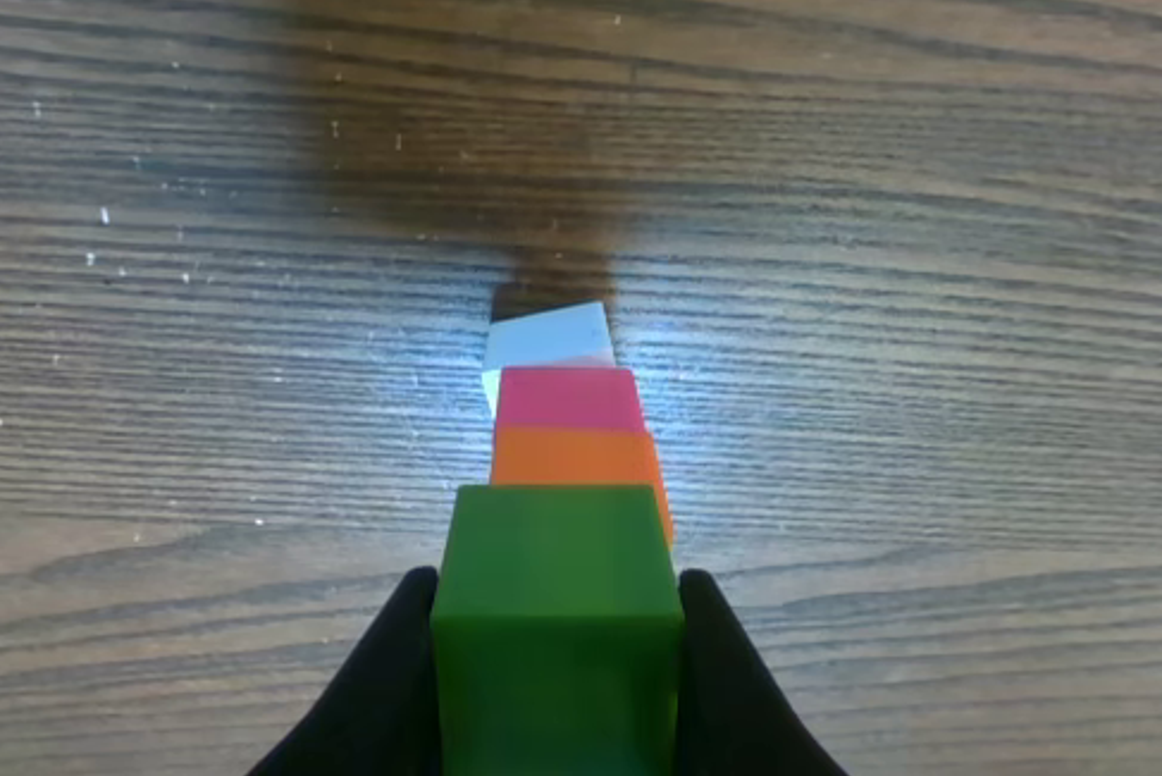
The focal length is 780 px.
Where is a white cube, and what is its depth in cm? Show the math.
Pixel: (549, 335)
Edges: (482, 367), (609, 335)
Apparent size = sqrt((609 - 482)**2 + (367 - 335)**2) = 131 px
Real size ~ 2.7 cm
Depth = focal length * real size / apparent size = 780 * 2.7 / 131 = 16.1 cm
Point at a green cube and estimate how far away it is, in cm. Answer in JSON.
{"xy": [554, 586], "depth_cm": 8.3}
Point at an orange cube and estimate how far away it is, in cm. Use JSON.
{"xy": [583, 459], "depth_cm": 11.8}
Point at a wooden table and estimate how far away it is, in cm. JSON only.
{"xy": [79, 228], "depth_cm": 16.5}
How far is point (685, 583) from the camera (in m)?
0.086
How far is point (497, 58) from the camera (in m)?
0.151
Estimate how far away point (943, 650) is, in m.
0.216
